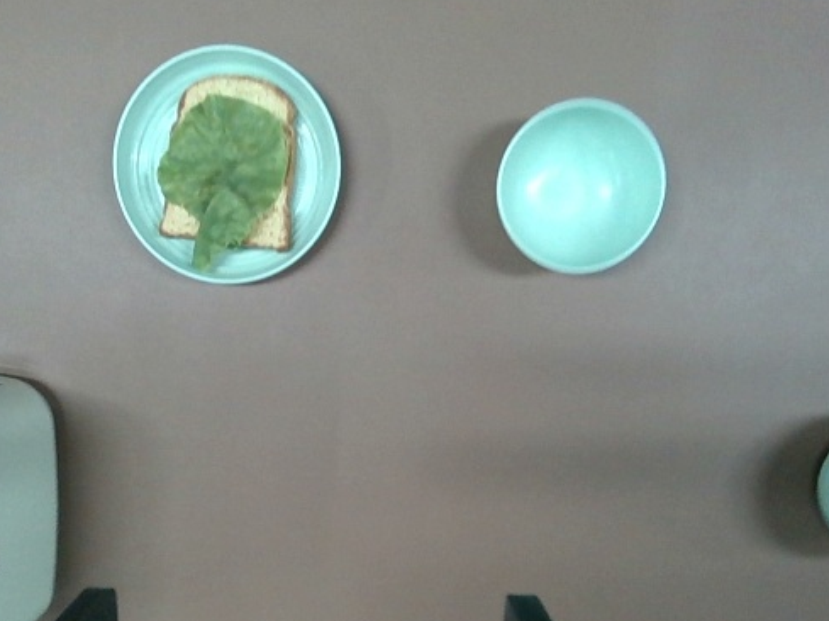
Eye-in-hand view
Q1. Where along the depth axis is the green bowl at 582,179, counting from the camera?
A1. About 56.8 centimeters

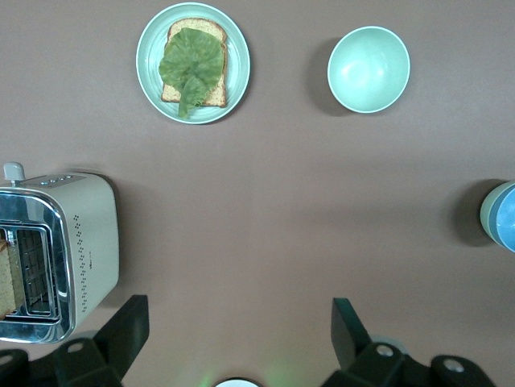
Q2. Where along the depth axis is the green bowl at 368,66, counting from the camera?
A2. About 54.7 centimeters

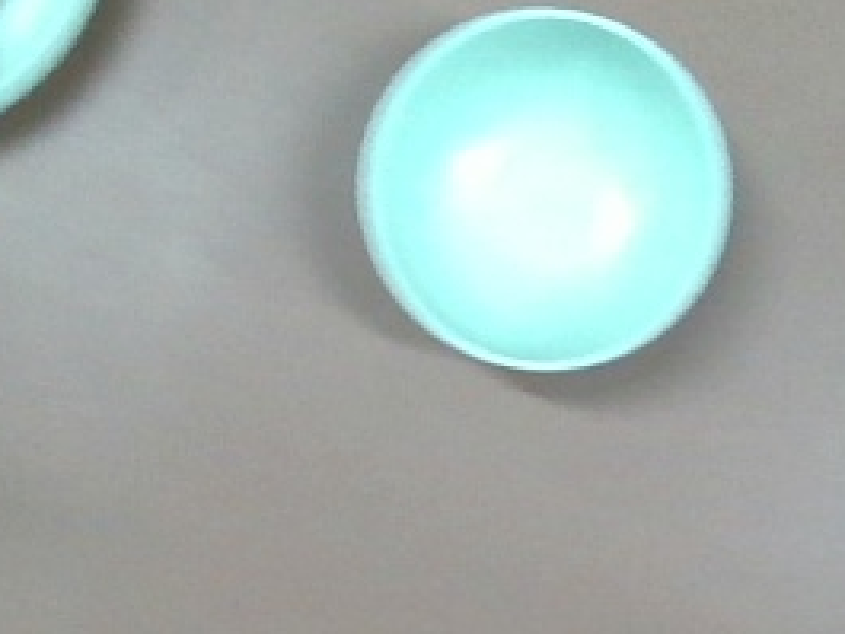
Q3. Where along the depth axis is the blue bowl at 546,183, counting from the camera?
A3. About 50.5 centimeters

